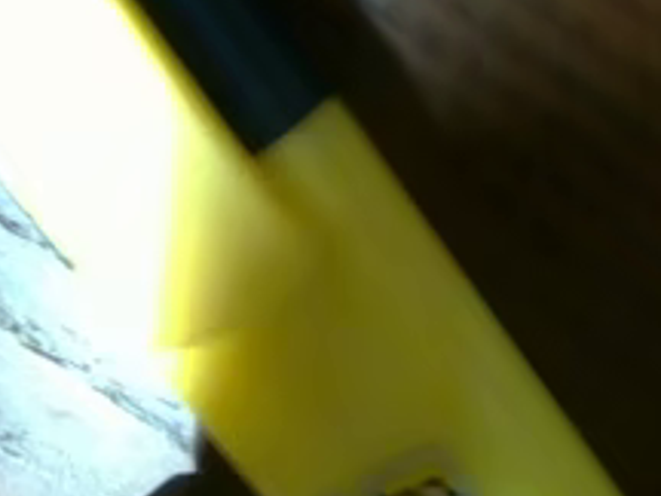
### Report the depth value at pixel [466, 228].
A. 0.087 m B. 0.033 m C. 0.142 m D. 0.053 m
A

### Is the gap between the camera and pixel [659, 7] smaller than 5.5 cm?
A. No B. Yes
A

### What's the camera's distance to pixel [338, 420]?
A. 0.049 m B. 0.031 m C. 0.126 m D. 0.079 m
D

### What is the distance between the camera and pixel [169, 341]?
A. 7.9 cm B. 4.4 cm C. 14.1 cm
A

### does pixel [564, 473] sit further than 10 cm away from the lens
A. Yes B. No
B

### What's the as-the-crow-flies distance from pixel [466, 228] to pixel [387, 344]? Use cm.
1.6 cm

